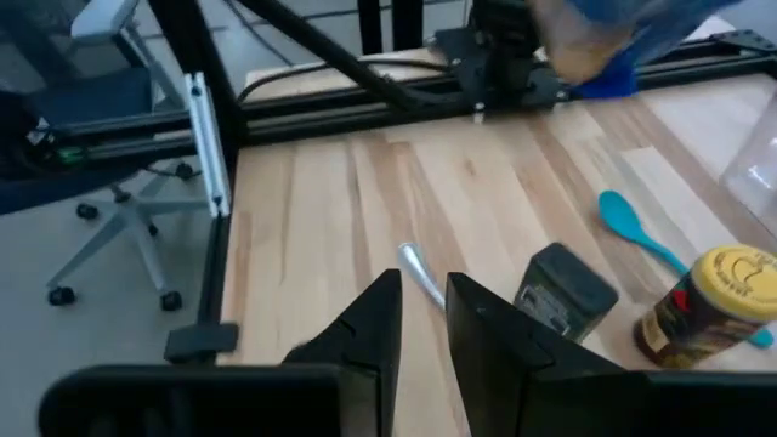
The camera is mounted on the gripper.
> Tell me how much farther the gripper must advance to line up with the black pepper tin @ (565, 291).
Roughly 139 mm.
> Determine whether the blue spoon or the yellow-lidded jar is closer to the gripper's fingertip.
The yellow-lidded jar.
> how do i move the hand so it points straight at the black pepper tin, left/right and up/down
109 mm to the right, 84 mm down.
